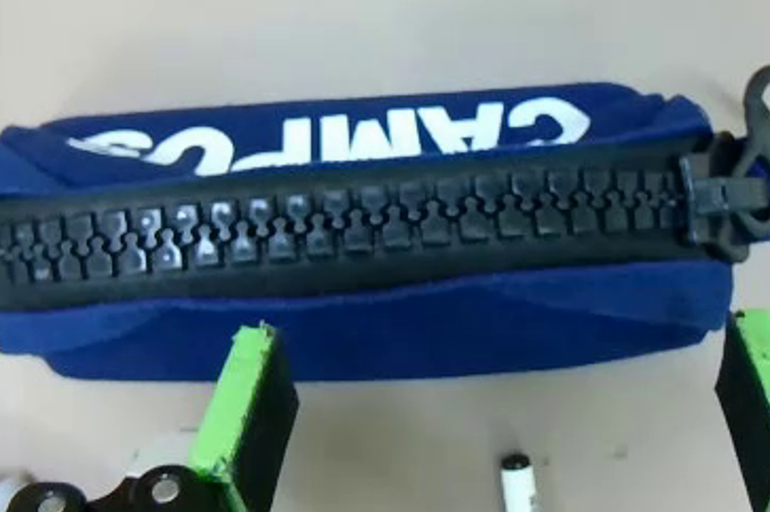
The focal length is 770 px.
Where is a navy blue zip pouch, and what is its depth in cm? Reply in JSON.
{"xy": [504, 231], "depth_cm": 18.5}
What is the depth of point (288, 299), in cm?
18.0
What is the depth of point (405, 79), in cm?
24.9
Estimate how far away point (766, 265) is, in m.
0.256
